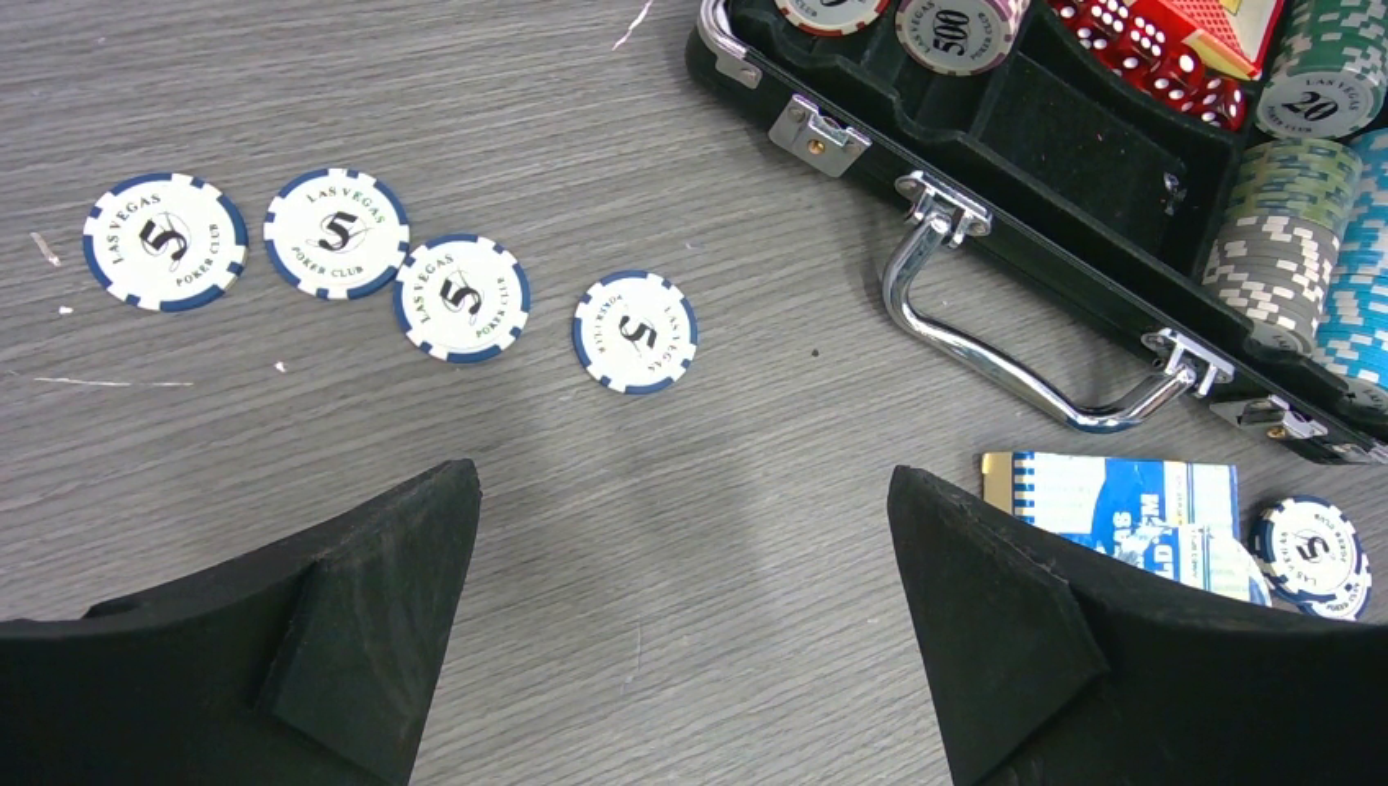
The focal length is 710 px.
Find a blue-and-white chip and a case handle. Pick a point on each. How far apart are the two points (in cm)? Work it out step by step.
Blue-and-white chip: at (166, 228), depth ≈ 19.8 cm
Case handle: at (946, 216), depth ≈ 22.7 cm
Offset across the image ≈ 23.1 cm
Depth offset = 22.7 - 19.8 = 2.9 cm
Straight-line distance = sqrt(offset across the image^2 + depth offset^2) = sqrt(23.1^2 + 2.9^2) = 23.3 cm
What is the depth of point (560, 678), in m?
0.211
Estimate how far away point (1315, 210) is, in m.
0.244
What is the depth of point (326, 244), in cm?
20.8
